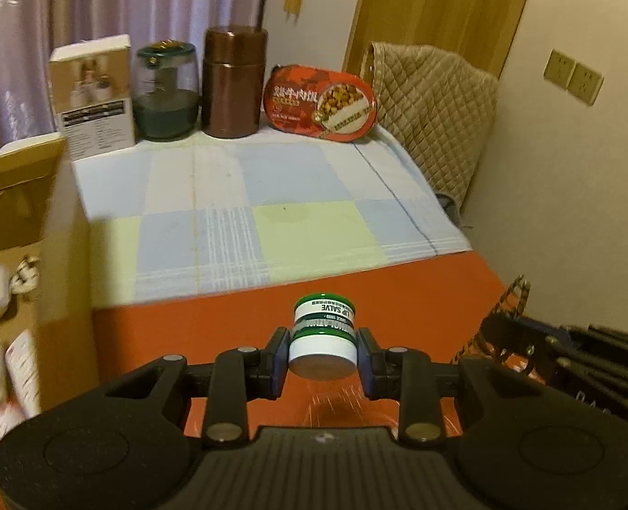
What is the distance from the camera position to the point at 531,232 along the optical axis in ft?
2.671

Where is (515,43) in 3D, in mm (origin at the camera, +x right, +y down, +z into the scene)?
(563, -596, 695)

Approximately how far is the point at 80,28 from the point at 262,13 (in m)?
0.757

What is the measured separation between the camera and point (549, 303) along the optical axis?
0.785 m

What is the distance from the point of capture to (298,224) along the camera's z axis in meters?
0.433

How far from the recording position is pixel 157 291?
323mm

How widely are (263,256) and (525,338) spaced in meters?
0.289

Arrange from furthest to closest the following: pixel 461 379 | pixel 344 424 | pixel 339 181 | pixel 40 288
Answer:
pixel 339 181, pixel 344 424, pixel 40 288, pixel 461 379

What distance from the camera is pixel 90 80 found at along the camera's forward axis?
383 millimetres

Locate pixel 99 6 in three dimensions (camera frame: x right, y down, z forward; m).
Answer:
(-0.832, -0.944, 0.836)

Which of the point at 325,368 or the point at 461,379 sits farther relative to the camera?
the point at 325,368

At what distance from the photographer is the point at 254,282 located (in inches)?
13.97

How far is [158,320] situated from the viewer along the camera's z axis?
0.987 feet

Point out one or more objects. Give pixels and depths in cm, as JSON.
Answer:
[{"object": "checked cloth", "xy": [260, 217], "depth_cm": 42.9}]

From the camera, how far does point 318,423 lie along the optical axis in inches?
10.16

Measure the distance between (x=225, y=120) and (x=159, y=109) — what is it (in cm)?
12.0

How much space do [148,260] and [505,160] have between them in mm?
931

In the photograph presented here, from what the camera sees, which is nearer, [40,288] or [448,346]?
[40,288]
